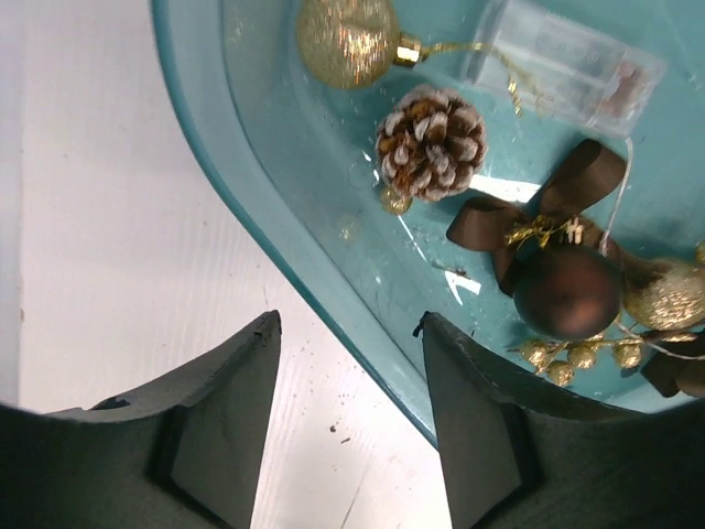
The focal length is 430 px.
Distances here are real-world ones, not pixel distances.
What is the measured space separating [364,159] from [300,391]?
0.455 feet

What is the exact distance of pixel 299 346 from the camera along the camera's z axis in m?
0.239

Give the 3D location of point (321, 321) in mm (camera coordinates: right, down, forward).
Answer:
(-18, 27, 233)

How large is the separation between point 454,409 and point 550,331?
116mm

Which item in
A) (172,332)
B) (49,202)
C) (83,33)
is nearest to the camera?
(83,33)

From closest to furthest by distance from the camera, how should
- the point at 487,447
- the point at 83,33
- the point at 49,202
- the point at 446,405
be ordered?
1. the point at 487,447
2. the point at 446,405
3. the point at 83,33
4. the point at 49,202

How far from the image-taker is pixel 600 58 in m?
0.171

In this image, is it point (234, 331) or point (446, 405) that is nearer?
point (446, 405)

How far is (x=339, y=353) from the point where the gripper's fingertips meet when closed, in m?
0.099

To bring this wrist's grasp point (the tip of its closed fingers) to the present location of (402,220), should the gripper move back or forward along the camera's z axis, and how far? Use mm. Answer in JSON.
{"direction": "forward", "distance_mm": 62}

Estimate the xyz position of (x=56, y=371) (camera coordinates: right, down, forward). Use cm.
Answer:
(-16.2, 5.5, 23.2)

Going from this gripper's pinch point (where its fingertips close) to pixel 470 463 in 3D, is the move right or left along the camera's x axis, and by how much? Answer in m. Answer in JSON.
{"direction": "right", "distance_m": 0.026}

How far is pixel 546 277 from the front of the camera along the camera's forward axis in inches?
7.66

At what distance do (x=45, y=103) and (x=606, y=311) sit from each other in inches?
10.14

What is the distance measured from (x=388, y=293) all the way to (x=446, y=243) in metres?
0.040

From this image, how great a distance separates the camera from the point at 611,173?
19.4cm

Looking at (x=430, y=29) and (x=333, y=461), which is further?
(x=333, y=461)

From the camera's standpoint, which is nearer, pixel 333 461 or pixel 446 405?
pixel 446 405

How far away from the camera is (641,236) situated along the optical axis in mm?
228

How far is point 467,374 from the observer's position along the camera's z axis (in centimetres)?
9.1

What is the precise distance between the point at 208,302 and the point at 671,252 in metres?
0.251

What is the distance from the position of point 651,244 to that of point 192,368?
242 millimetres

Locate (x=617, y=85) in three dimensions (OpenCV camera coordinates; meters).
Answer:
(0.108, -0.076, 0.176)

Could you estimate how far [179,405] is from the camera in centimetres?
7.2

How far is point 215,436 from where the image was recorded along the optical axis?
0.082m

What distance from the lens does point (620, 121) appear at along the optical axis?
0.601ft

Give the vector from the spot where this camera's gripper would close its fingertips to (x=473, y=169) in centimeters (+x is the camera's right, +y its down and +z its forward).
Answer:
(4.7, -5.6, 1.5)
